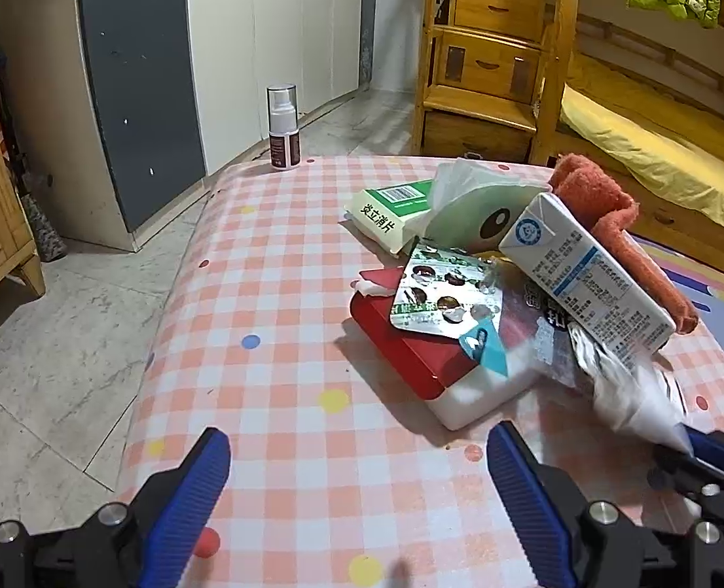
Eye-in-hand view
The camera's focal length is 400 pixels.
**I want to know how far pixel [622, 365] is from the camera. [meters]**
0.168 meters

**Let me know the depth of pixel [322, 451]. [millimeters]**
182 millimeters

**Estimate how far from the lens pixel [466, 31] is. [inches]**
52.9 inches

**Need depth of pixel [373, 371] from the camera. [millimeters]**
221 millimeters

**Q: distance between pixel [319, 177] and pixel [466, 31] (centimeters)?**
140.6 centimeters

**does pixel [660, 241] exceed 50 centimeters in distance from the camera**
Yes

